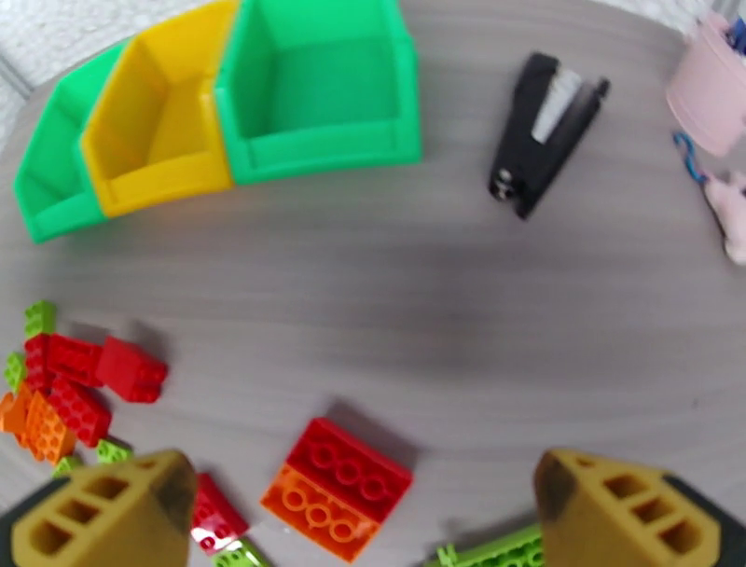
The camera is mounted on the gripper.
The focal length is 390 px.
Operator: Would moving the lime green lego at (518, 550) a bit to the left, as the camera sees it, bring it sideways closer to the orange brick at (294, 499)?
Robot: Yes.
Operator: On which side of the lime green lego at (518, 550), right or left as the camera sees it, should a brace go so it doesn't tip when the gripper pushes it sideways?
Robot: Right.
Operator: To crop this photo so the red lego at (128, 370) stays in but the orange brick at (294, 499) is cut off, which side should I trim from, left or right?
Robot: Right.
